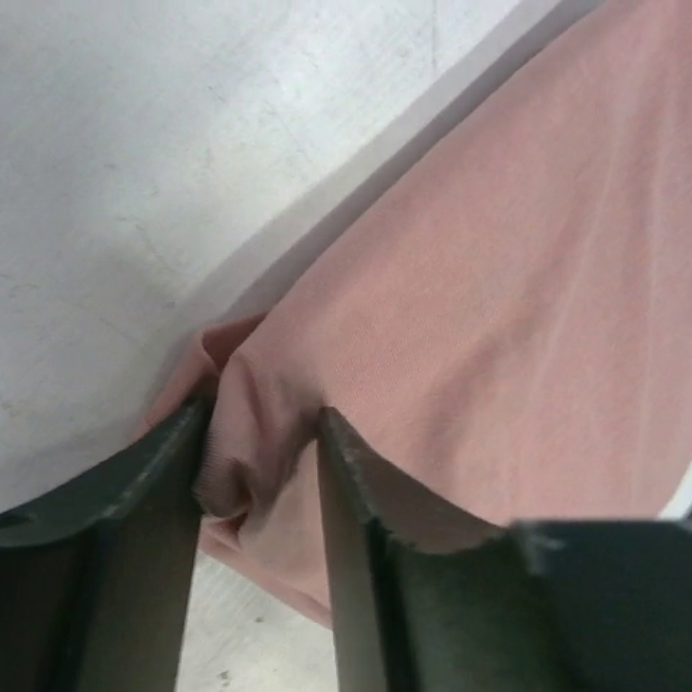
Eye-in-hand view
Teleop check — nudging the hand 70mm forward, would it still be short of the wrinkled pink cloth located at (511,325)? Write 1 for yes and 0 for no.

0

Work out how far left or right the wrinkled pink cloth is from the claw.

Looks like 82mm right.

